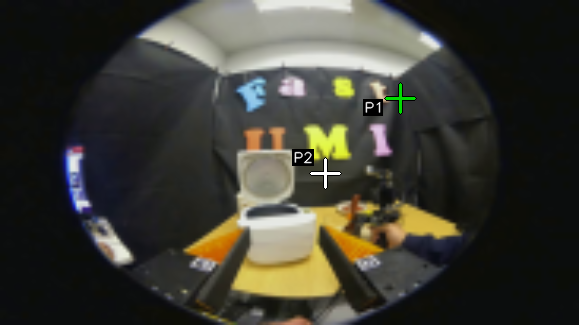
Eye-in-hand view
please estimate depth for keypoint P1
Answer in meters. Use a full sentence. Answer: The distance from the camera to keypoint P1 is 0.860 m.
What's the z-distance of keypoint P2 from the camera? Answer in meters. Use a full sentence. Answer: The camera depth at keypoint P2 is 1.017 m.
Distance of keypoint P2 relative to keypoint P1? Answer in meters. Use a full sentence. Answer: Going straight from keypoint P1 to keypoint P2 covers 1.057 m.
